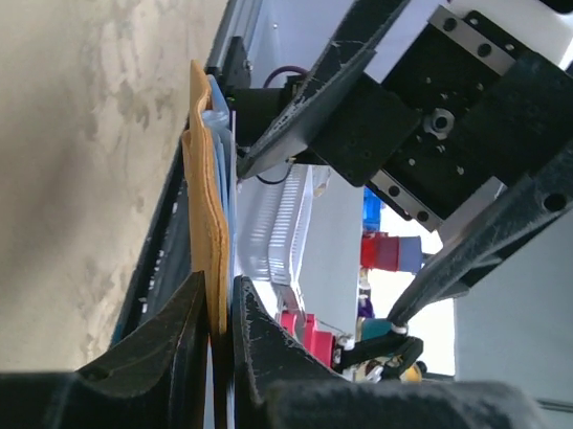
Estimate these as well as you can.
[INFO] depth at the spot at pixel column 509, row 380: 2.61 meters
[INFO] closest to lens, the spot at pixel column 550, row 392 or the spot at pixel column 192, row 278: The spot at pixel column 192, row 278
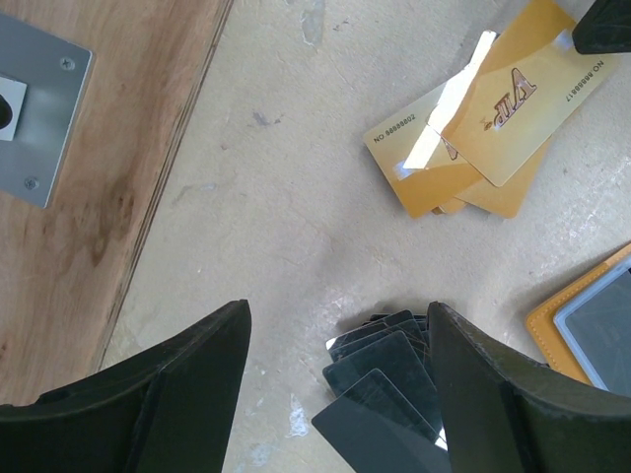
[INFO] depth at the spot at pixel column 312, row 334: 0.27 meters
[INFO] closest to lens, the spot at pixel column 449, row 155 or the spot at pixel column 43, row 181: The spot at pixel column 449, row 155
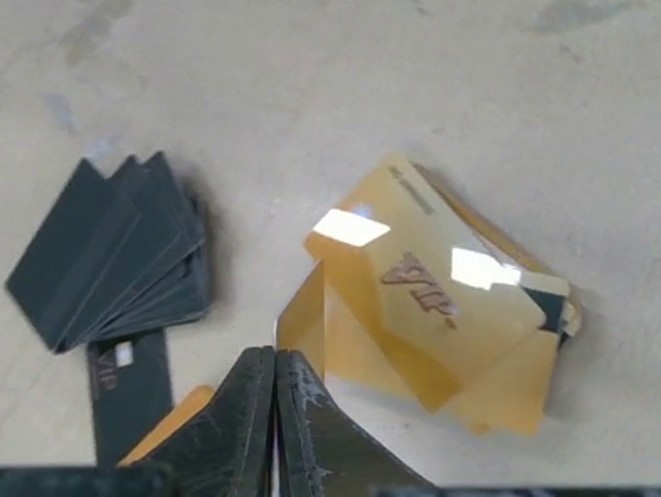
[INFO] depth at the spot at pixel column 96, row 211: 0.35 meters
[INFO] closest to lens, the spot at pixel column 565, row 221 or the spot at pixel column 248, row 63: The spot at pixel column 565, row 221
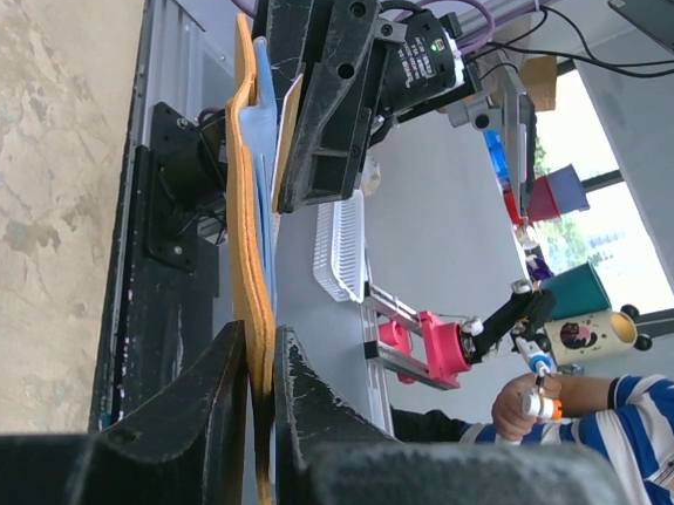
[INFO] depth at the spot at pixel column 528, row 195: 0.73 meters
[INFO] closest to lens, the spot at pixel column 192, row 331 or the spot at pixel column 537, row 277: The spot at pixel column 192, row 331
